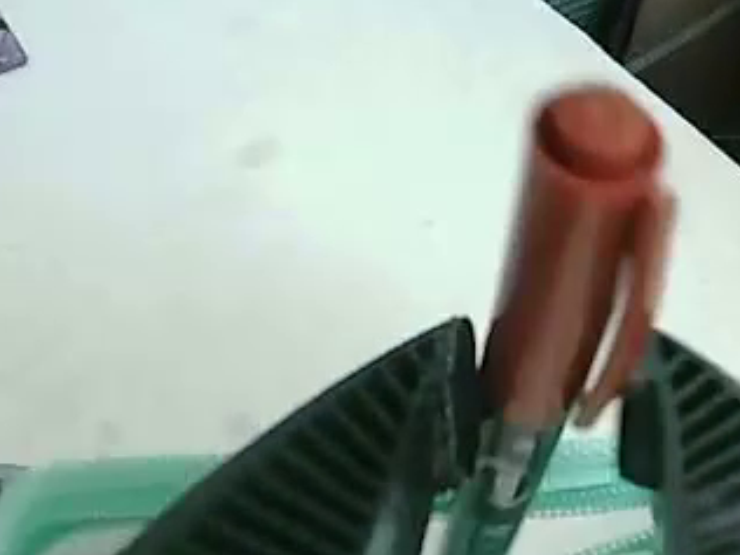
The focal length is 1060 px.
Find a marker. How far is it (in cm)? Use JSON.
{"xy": [593, 223], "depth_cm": 10.8}
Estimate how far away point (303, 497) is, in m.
0.098
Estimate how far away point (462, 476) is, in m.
0.125
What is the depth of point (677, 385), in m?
0.119
